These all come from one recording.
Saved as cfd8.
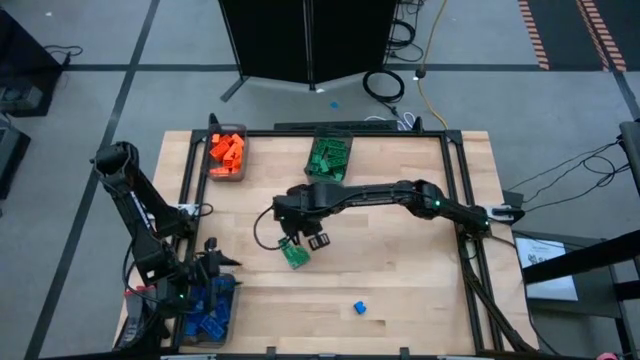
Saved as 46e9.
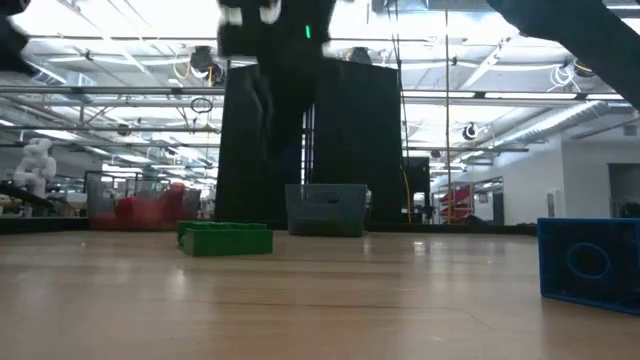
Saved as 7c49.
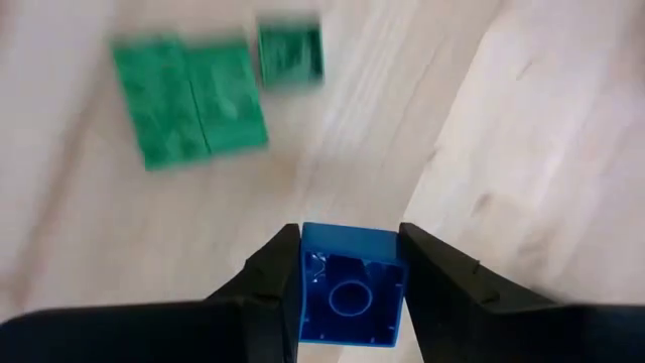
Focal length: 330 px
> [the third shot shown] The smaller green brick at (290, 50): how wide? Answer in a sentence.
The real-world width of the smaller green brick at (290, 50) is close to 32 millimeters.
